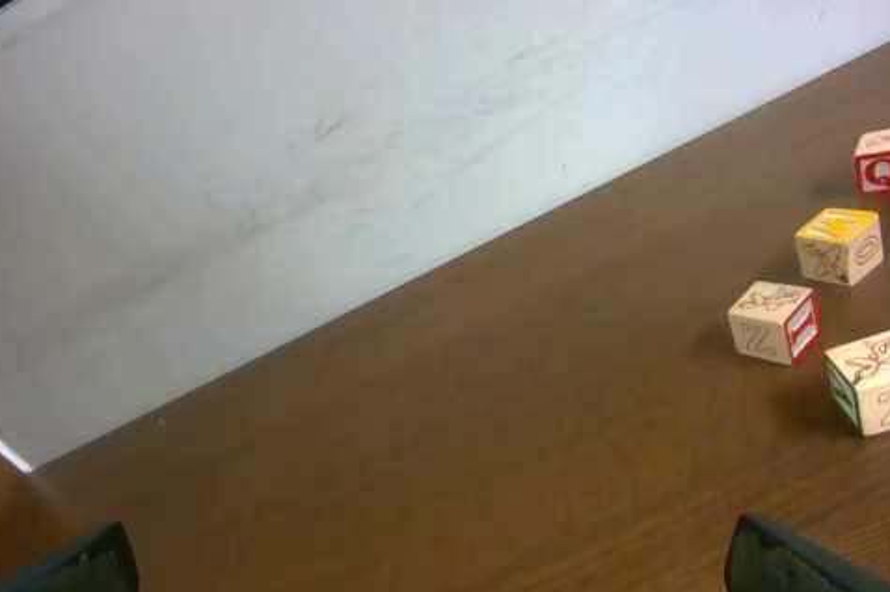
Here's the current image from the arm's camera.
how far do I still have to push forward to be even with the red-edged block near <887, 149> The red-edged block near <887, 149> is 0.321m ahead.
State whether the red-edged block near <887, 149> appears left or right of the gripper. Confirmed: right.
